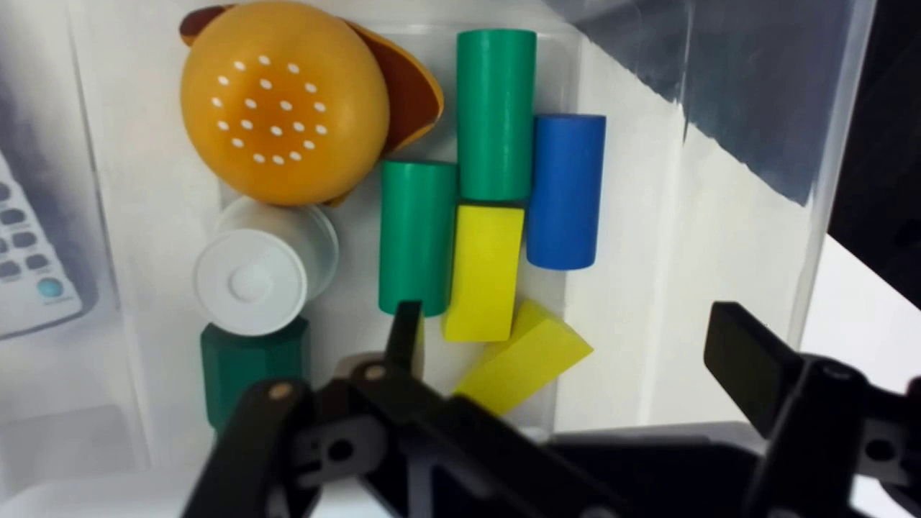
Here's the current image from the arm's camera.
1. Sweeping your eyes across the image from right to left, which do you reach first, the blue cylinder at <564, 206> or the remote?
The blue cylinder.
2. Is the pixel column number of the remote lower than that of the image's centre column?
Yes.
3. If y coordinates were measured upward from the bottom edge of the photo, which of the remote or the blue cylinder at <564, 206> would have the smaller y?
The remote.
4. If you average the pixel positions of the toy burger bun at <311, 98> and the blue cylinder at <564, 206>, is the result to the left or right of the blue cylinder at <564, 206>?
Left.
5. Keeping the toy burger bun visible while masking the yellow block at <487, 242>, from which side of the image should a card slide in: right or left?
Right.
